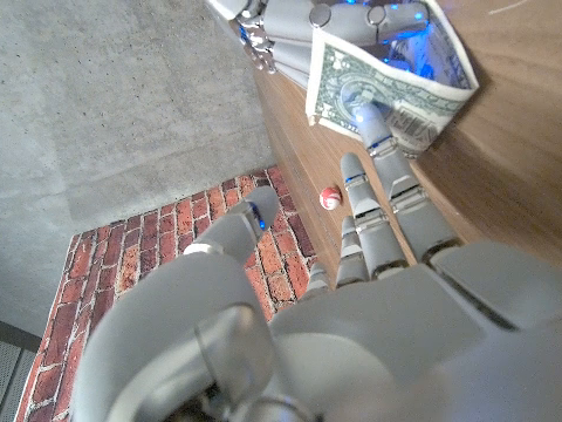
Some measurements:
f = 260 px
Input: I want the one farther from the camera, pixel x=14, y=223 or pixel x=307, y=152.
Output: Pixel x=14, y=223
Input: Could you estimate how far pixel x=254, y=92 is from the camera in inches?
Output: 40 in
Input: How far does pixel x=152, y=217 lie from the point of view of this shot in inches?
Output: 45 in
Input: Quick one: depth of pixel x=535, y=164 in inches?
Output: 4 in
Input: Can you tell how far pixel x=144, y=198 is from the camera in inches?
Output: 46 in
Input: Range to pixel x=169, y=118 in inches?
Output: 39 in
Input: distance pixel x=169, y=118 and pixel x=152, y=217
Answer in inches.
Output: 15 in
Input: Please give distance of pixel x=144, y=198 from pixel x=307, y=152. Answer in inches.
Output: 36 in
